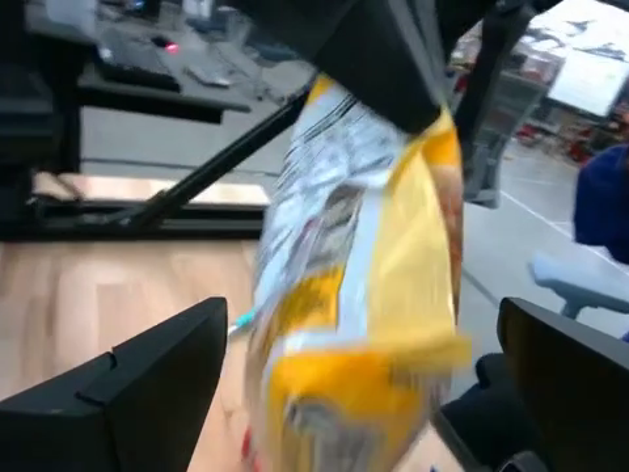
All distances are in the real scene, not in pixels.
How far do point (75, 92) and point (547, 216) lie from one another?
371.5 cm

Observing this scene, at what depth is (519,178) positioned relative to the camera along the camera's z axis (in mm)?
4180

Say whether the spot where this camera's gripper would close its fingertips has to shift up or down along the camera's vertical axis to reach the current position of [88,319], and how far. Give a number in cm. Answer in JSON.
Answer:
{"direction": "down", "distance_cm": 5.9}

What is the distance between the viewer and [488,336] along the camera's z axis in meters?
2.08

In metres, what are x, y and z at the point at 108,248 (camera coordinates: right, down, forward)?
(-0.245, 0.015, 0.510)

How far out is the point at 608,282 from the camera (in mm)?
942

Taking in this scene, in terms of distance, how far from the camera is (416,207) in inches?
3.73

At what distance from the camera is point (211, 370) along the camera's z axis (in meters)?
0.10

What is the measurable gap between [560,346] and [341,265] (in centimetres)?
4.7

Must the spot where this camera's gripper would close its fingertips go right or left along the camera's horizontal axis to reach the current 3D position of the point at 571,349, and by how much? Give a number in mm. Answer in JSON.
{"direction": "right", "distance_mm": 35}

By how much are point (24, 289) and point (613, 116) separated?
14.650 feet

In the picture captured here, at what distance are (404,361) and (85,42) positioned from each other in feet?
3.45

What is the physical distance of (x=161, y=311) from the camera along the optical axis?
0.45 metres

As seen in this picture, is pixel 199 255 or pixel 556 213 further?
pixel 556 213

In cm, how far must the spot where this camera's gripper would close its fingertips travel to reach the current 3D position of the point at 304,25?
7.9

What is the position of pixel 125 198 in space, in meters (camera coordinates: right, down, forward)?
(-0.265, -0.052, 0.603)

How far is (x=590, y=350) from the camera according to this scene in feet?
0.24

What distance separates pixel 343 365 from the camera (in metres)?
0.08

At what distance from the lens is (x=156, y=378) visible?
7.1cm

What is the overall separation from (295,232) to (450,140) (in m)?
0.04

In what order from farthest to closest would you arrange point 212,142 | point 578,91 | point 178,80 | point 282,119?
point 578,91, point 212,142, point 178,80, point 282,119

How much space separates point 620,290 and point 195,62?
3.967 feet

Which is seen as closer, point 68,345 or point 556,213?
point 68,345

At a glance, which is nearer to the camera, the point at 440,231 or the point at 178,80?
the point at 440,231

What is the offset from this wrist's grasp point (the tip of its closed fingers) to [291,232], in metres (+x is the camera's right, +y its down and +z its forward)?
(-0.020, -0.021, 0.000)

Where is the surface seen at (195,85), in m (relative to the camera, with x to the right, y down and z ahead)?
(-0.282, -0.357, 1.022)

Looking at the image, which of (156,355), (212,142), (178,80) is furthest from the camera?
(212,142)
